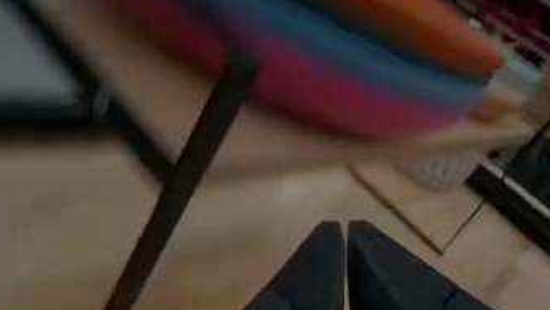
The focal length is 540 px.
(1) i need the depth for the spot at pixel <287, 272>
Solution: Measured from the camera, the spot at pixel <287, 272> is 0.081 m away.
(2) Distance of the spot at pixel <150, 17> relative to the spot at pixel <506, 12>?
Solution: In the real scene, the spot at pixel <506, 12> and the spot at pixel <150, 17> are separated by 3.785 m, point to point.
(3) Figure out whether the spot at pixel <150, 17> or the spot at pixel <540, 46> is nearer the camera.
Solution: The spot at pixel <540, 46> and the spot at pixel <150, 17> differ in depth, and the closer of them is the spot at pixel <150, 17>.
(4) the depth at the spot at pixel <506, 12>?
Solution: Along the camera's viewing axis, the spot at pixel <506, 12> is 3.488 m out.
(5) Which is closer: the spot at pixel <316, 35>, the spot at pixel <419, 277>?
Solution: Looking at the spot at pixel <316, 35> and the spot at pixel <419, 277>, what sits nearer the lens is the spot at pixel <419, 277>.
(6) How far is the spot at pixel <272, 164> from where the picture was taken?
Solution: The depth of the spot at pixel <272, 164> is 0.169 m.
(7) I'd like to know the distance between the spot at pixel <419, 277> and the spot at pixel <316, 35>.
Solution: From the spot at pixel <419, 277> to the spot at pixel <316, 35> it is 0.098 m.
